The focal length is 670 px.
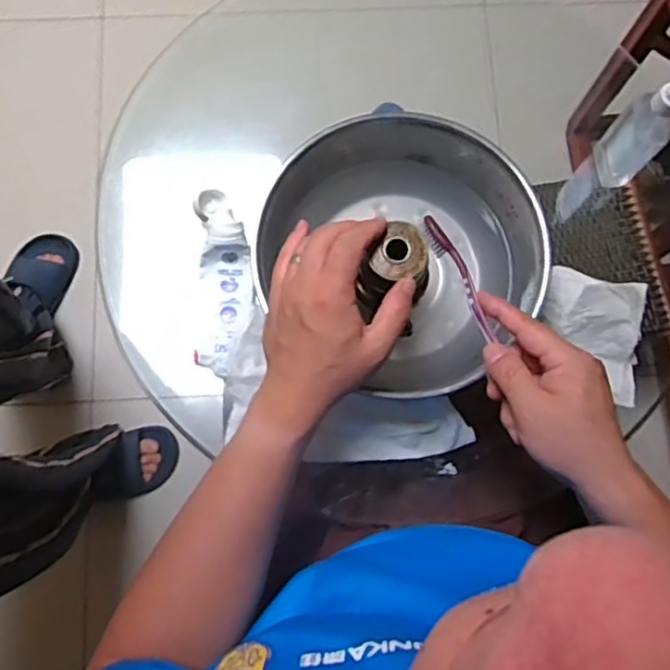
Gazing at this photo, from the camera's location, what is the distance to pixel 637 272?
102.4 centimetres

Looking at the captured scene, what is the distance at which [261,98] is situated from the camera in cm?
68.1

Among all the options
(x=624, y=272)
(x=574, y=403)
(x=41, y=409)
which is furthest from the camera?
(x=41, y=409)

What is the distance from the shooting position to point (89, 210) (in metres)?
1.25

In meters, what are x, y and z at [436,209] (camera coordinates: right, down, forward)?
(0.096, -0.118, 0.631)

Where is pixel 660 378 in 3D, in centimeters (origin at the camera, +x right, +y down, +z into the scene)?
(58.8, 7.9, 120.8)

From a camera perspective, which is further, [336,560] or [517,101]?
[517,101]

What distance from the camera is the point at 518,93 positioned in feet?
4.70

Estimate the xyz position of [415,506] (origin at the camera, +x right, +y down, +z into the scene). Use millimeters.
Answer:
(71, 153, 597)

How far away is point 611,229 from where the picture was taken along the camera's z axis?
104.2cm

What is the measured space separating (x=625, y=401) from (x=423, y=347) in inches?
7.50

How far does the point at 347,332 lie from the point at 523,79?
1159mm

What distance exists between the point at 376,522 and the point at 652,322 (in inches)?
24.79

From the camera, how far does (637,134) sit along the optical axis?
0.59 meters

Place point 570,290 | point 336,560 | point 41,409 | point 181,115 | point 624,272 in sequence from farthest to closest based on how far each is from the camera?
point 41,409 → point 624,272 → point 181,115 → point 570,290 → point 336,560

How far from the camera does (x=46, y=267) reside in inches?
48.43

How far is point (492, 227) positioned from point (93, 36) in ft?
3.69

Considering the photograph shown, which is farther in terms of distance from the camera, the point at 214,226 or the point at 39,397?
the point at 39,397

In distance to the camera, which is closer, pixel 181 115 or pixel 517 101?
pixel 181 115

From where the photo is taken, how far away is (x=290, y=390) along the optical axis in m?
0.48

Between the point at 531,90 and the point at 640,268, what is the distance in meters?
0.57

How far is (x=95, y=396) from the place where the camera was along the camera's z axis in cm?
123.2

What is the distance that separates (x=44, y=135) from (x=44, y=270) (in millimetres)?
298
